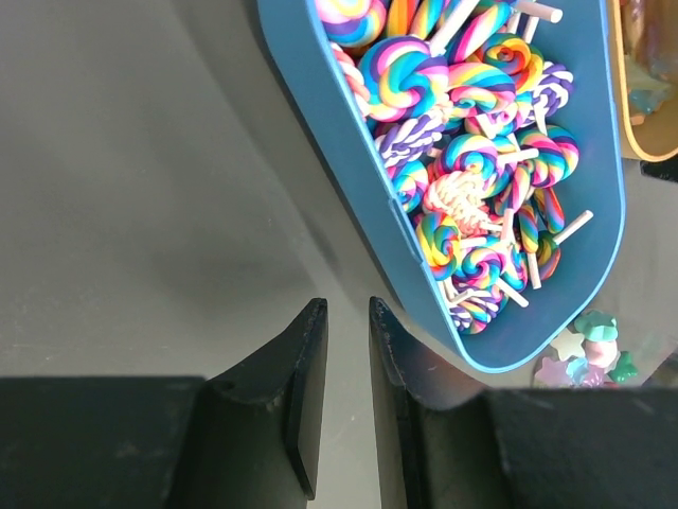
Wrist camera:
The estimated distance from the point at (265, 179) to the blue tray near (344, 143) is 37mm.
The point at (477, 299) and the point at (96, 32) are 164mm apart.
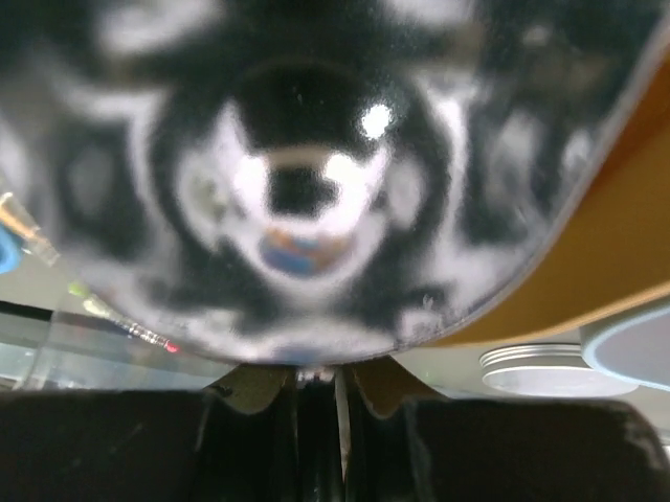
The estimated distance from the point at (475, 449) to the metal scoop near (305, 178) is 43mm.
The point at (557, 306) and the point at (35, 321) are 388mm apart.
